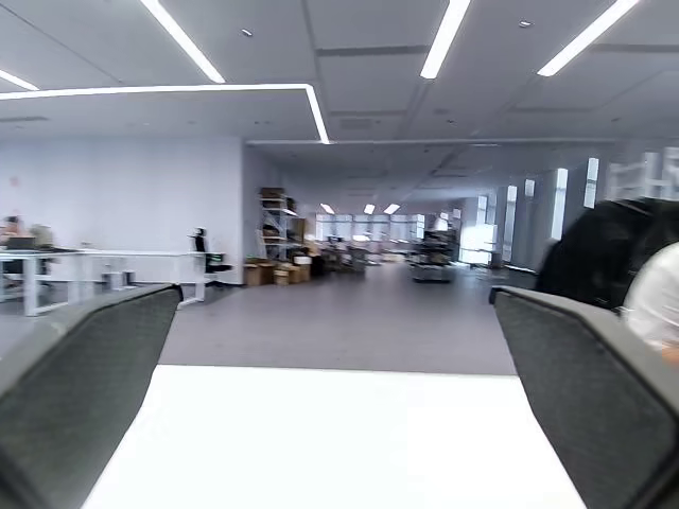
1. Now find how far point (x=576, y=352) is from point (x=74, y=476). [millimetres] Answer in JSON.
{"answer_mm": 95}
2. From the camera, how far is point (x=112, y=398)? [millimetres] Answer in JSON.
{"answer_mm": 68}
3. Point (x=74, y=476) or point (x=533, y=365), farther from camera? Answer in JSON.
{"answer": "point (x=533, y=365)"}
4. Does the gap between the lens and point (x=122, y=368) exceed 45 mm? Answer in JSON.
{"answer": true}
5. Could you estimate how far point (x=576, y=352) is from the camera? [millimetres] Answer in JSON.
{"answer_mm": 62}
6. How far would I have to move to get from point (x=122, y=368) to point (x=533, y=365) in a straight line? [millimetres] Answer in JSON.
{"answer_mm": 94}
